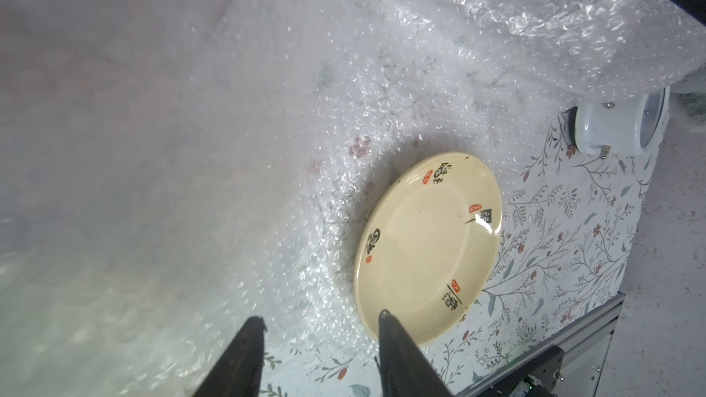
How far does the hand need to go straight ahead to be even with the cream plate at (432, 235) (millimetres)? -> 113
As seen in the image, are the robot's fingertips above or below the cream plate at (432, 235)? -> below
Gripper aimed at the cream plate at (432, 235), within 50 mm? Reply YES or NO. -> NO
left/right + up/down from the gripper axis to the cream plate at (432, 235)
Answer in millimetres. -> right by 84, down by 51
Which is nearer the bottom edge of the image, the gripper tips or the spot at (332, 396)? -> the spot at (332, 396)
